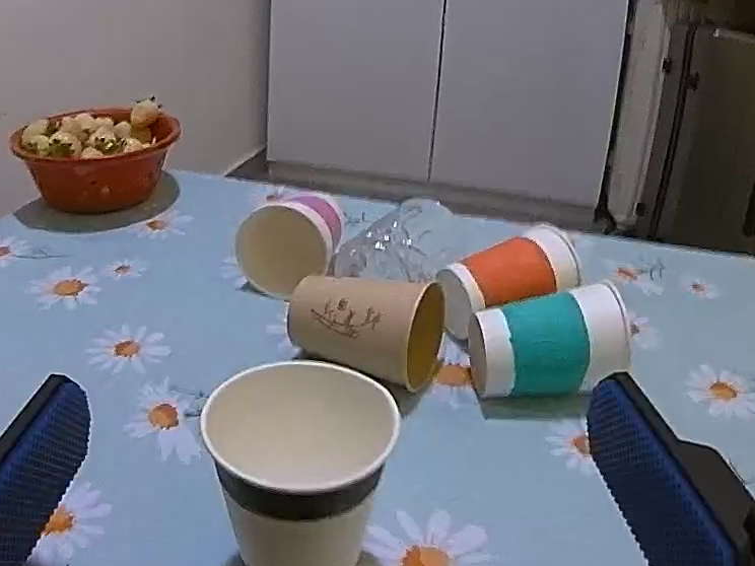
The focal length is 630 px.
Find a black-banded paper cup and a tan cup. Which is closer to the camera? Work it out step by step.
Black-banded paper cup: at (298, 436), depth ≈ 23.9 cm
Tan cup: at (383, 327), depth ≈ 36.4 cm
Depths: 23.9 < 36.4
Answer: black-banded paper cup
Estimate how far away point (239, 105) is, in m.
1.79
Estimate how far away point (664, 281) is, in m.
0.53
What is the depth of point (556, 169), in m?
1.73
